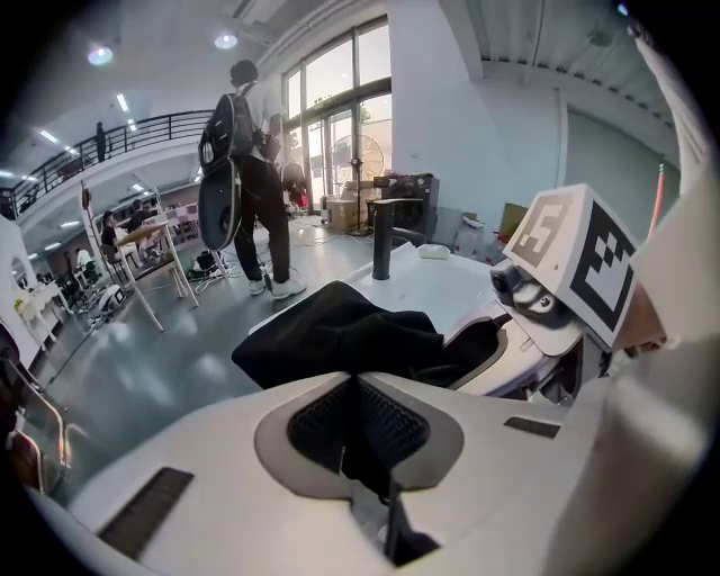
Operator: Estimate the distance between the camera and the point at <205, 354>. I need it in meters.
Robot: 0.71
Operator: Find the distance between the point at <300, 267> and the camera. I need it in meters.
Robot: 1.63
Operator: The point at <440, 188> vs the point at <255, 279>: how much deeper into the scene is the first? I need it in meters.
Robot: 0.85
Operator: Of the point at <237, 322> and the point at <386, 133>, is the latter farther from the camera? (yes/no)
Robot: Yes.
